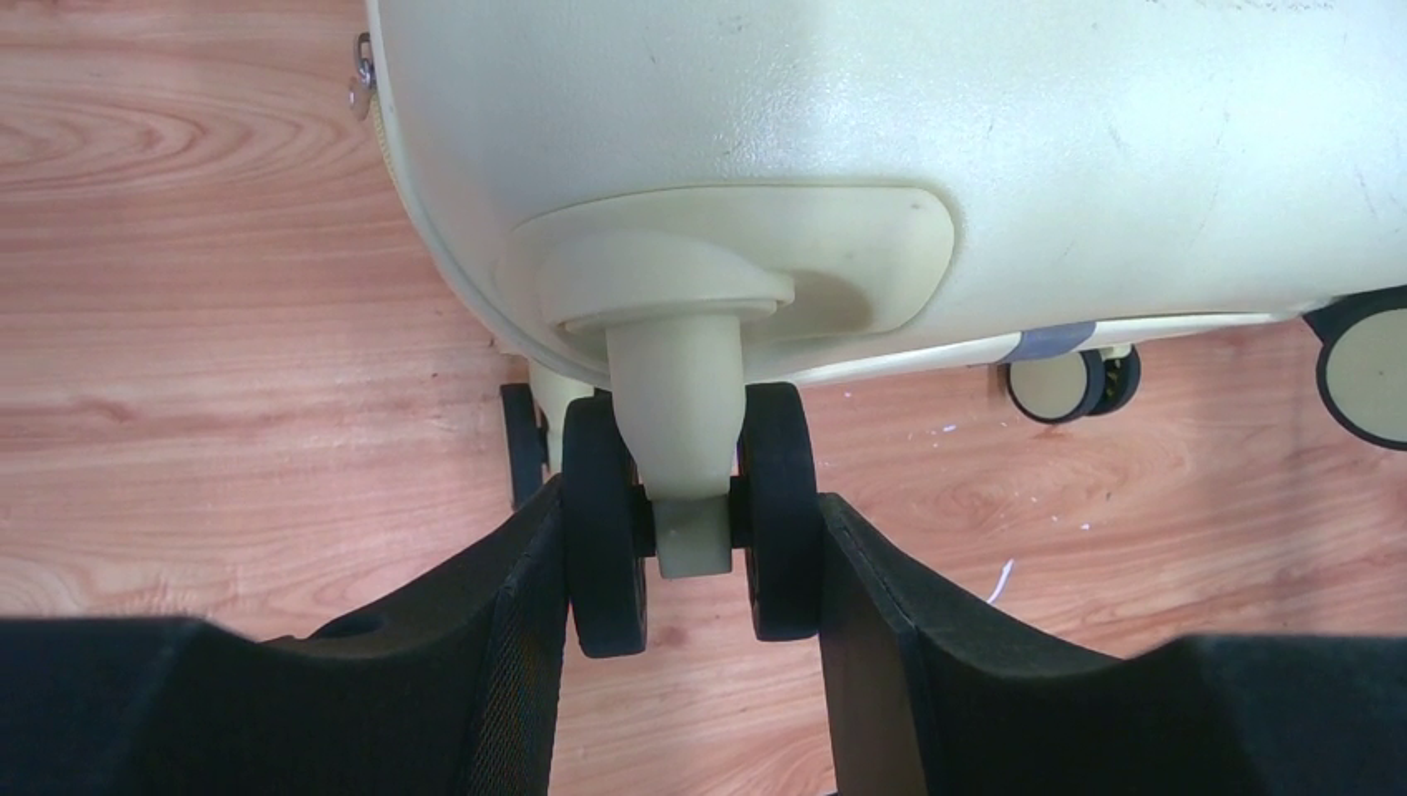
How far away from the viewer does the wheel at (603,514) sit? Somewhere near 12.5 cm.
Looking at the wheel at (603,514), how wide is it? roughly 1.4 cm
